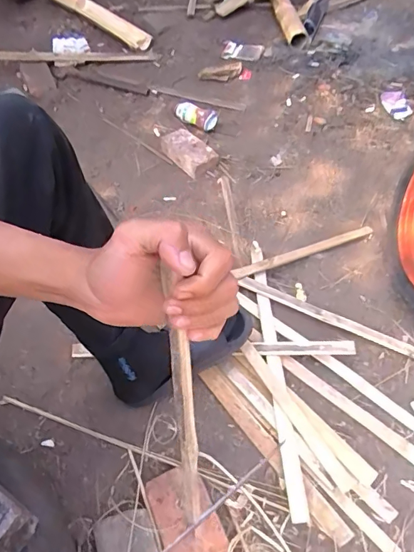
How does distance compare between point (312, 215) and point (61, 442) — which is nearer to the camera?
point (61, 442)

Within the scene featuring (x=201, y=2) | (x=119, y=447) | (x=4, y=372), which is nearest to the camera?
(x=119, y=447)

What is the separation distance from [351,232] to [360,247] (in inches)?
1.68

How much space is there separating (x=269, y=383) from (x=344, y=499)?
203 millimetres

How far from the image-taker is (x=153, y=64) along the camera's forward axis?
1497mm

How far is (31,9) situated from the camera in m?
1.70

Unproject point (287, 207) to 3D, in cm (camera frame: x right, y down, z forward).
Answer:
(19.0, -16.4, 108.8)

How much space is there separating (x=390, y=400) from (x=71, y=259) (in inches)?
27.17

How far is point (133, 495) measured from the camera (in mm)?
716

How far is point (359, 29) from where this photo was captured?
63.64 inches

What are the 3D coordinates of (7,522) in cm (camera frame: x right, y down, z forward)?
(-20.1, 24.8, 44.8)

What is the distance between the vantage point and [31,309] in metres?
0.90

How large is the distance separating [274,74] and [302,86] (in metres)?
0.14

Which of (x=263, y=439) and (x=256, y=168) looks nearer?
(x=263, y=439)

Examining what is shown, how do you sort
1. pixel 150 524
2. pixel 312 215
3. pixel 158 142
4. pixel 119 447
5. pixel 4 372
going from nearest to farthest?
pixel 150 524
pixel 119 447
pixel 4 372
pixel 312 215
pixel 158 142

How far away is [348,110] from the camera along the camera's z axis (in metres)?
1.30

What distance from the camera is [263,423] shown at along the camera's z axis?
77.6 cm

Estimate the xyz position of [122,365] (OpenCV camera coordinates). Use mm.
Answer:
(-135, 142, 713)

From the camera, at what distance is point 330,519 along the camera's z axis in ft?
2.30

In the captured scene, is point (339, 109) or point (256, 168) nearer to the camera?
point (256, 168)

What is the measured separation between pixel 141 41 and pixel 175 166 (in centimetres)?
66.0

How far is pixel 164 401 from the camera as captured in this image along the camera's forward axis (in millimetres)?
809

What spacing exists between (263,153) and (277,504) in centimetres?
83.8
